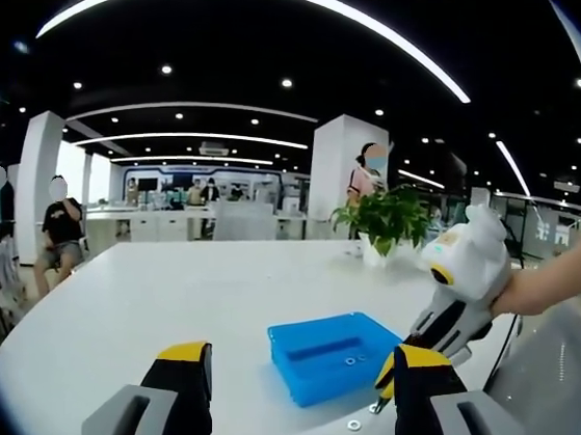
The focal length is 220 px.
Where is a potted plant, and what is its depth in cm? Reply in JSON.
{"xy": [387, 218], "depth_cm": 71.2}
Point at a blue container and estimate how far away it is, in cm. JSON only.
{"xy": [328, 358], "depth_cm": 30.0}
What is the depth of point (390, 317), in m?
0.44
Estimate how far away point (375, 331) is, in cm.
31.7
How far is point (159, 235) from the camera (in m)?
2.16
